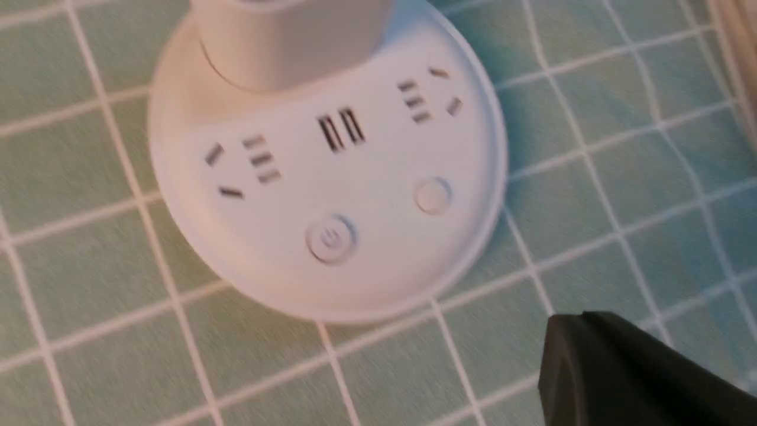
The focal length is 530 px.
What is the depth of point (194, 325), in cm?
19.3
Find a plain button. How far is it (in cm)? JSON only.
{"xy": [433, 195], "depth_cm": 18.7}
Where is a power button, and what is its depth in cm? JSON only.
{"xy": [331, 238], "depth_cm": 17.6}
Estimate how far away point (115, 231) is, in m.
0.193
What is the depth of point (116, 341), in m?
0.187
